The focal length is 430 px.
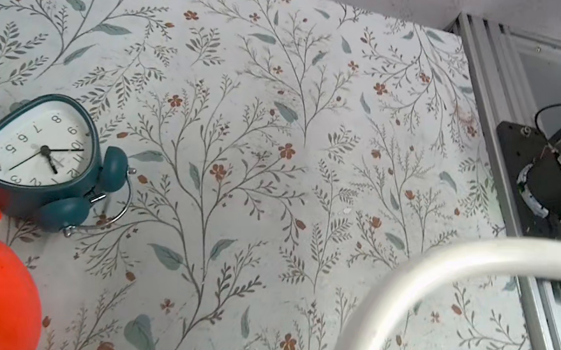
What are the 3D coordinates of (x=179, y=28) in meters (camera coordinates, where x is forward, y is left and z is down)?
(0.505, 0.114, -0.160)

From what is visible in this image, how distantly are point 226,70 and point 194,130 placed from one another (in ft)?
0.281

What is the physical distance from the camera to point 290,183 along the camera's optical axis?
43.0 centimetres

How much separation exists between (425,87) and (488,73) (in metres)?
0.116

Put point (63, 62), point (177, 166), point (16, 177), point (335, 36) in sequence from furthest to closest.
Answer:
point (335, 36), point (63, 62), point (177, 166), point (16, 177)

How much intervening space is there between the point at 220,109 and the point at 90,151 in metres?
0.141

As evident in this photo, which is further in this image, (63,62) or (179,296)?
(63,62)

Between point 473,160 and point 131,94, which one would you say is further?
point 473,160

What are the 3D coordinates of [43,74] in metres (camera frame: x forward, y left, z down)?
(0.441, 0.224, -0.092)

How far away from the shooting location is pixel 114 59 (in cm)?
46.6

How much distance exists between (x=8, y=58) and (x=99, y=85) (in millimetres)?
85

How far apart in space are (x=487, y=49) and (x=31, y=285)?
1.981 feet

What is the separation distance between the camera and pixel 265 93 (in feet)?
1.577

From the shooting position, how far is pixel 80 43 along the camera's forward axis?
467 millimetres

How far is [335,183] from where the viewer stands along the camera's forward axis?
0.439 metres

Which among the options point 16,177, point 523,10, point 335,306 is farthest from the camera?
point 523,10

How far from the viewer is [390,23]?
1.935ft

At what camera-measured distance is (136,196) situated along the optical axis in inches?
15.61

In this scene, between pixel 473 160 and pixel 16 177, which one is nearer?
pixel 16 177

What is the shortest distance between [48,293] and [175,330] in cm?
9.6

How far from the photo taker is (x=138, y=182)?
15.88 inches

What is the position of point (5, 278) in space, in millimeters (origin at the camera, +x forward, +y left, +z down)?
(305, 173, 61)

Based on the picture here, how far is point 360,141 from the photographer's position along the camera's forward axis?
47.1 cm
